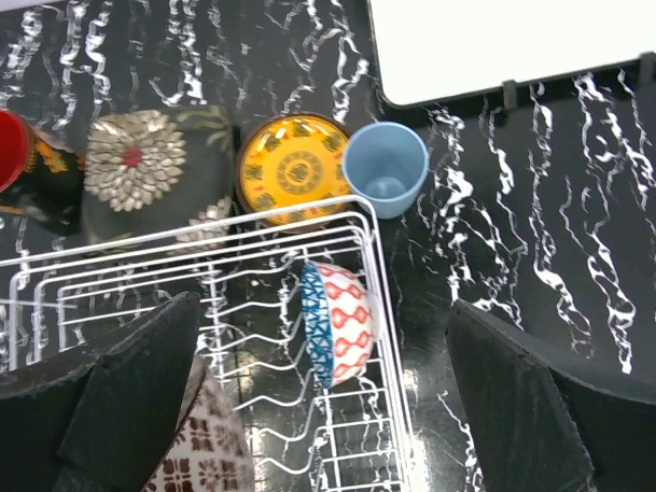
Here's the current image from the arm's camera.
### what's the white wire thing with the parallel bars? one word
rack

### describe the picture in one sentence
Two dark gripper fingers reach over a black, white-veined surface with a white wire rack holding a patterned bowl, and cups and decorated plates sitting beyond it.

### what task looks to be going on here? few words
loading or unloading a dish rack

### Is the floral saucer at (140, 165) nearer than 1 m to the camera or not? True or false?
True

